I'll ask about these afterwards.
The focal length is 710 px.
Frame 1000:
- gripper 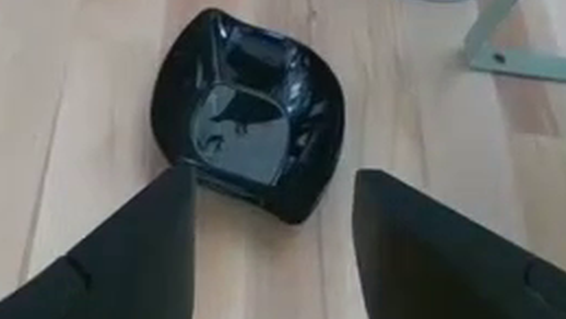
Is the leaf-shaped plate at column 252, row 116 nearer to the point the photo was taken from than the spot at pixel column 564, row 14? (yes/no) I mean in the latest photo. yes
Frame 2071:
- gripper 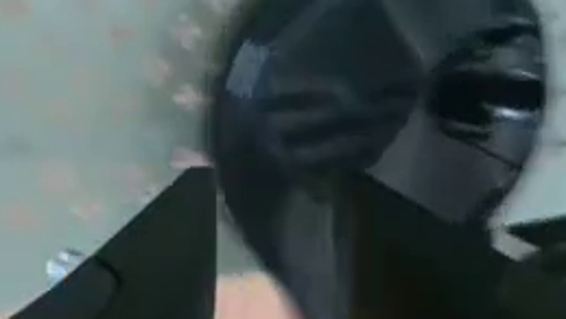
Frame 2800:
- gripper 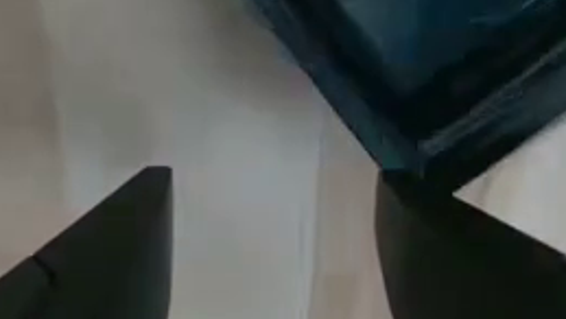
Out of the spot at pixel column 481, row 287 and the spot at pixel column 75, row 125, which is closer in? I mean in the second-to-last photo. spot at pixel column 481, row 287
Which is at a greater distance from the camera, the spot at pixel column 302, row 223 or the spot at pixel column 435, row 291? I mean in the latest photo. spot at pixel column 302, row 223
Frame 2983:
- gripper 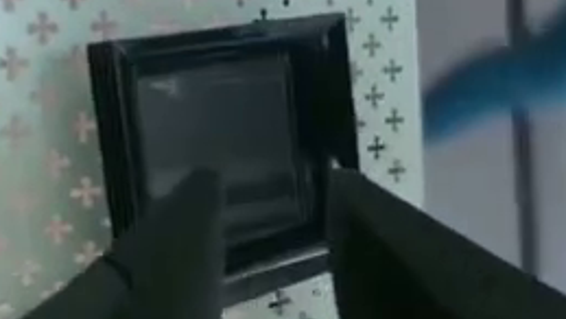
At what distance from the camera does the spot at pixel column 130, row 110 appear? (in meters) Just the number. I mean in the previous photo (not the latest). 0.110
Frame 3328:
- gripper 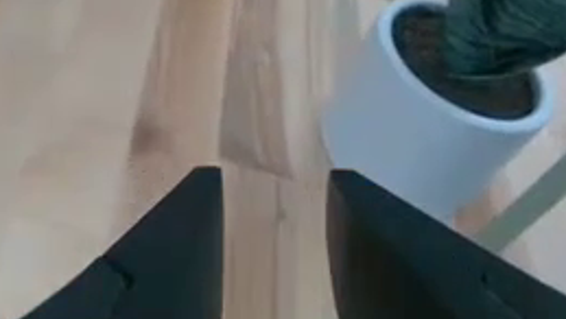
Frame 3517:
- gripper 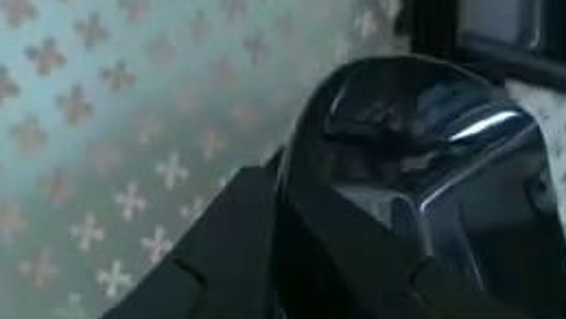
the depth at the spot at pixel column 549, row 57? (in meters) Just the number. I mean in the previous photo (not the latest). 0.313
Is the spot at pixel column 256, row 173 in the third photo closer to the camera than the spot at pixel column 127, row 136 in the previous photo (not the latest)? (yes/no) yes
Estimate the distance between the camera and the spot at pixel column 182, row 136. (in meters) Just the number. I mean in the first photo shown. 0.299
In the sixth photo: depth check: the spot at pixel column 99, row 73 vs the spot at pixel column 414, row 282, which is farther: spot at pixel column 99, row 73
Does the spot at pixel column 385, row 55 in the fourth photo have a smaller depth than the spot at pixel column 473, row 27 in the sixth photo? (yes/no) no
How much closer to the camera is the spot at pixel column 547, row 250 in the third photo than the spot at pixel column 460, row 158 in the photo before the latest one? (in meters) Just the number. 0.262
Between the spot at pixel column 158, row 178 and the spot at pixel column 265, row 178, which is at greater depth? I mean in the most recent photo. spot at pixel column 158, row 178
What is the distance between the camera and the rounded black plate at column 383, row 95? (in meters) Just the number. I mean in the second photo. 0.164
